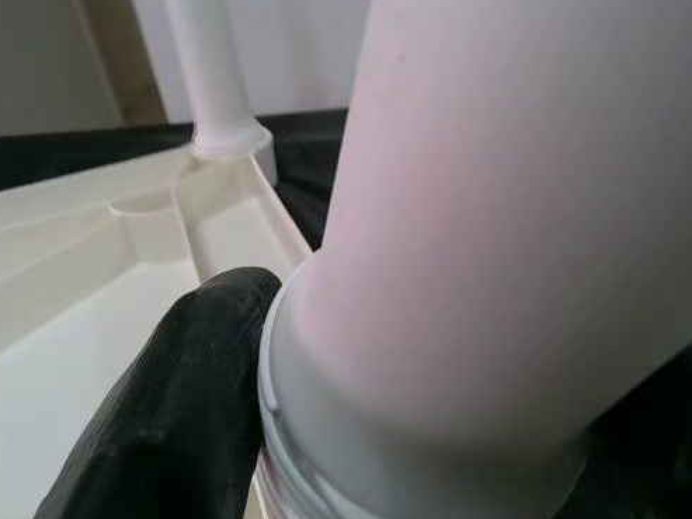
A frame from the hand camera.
> depth check: pixel (657,54) vs pixel (316,457), which is farther
Reply in plain English.
Out of pixel (657,54) and pixel (316,457), the one further from the camera is pixel (316,457).
> Give the depth of pixel (486,119) relative to the camera. [centimeters] No need to be exact. Reply in plain English.
Seen from the camera, pixel (486,119) lies at a depth of 5cm.
> I want the one farther from the camera, pixel (200,21) or pixel (333,232). Reply in plain English.
Out of pixel (200,21) and pixel (333,232), the one further from the camera is pixel (200,21).
> Work out how far pixel (355,132) is from the camera's viewpoint. [centimeters] No need to be exact. Reply in plain English.
Looking through the camera, pixel (355,132) is about 6cm away.
> Between pixel (316,457) and pixel (355,132), what's the distance in centimeters? No need to be exact. Reply in plain English.
In the real scene, pixel (316,457) and pixel (355,132) are separated by 4cm, point to point.
